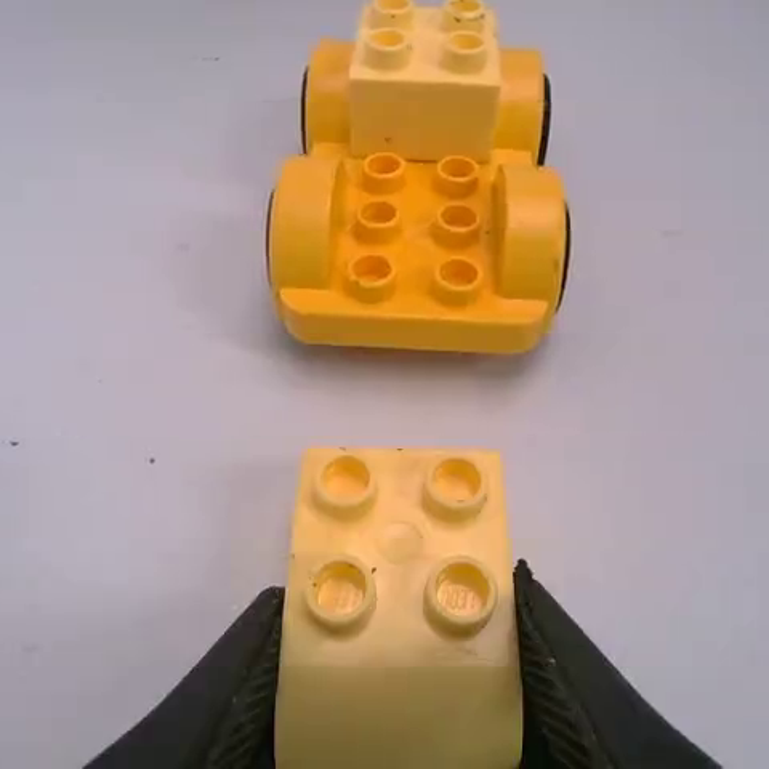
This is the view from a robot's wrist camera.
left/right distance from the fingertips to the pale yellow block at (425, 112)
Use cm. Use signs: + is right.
0.5
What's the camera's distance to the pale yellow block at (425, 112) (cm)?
13.4
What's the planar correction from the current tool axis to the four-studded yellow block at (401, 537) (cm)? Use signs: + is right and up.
(0.0, 1.2)
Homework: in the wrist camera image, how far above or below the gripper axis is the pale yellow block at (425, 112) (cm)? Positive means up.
6.7
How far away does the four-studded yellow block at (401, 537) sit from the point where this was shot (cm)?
9.3
